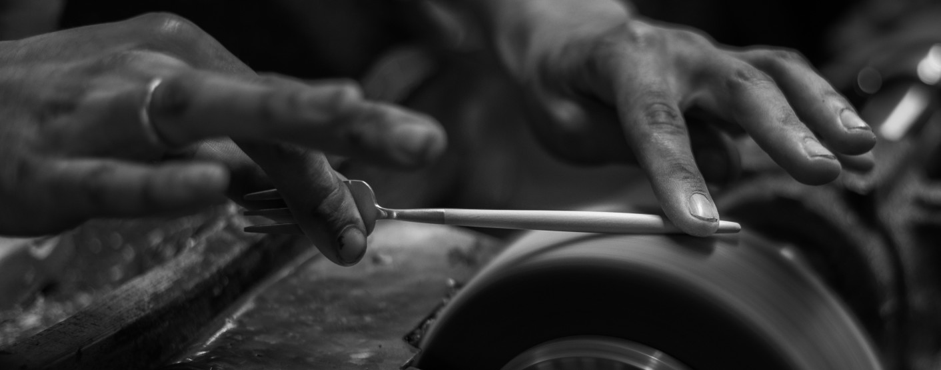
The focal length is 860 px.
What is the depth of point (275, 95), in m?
0.264
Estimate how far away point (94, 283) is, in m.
0.478
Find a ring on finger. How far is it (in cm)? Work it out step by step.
Location: (146, 119)
Endpoints: (148, 82), (155, 146)
Apparent size = √((155 - 148)² + (146 - 82)²) = 64 px
Real size ≈ 2.1 cm
Distance from the camera = focal length · real size / apparent size = 860 · 2.1 / 64 = 28.2 cm
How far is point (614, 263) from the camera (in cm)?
34.4
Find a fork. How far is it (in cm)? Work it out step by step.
Location: (477, 217)
Endpoints: (248, 210), (740, 229)
Apparent size = √((740 - 248)² + (229 - 210)²) = 492 px
Real size ≈ 20.7 cm
Distance from the camera = focal length · real size / apparent size = 860 · 20.7 / 492 = 36.2 cm
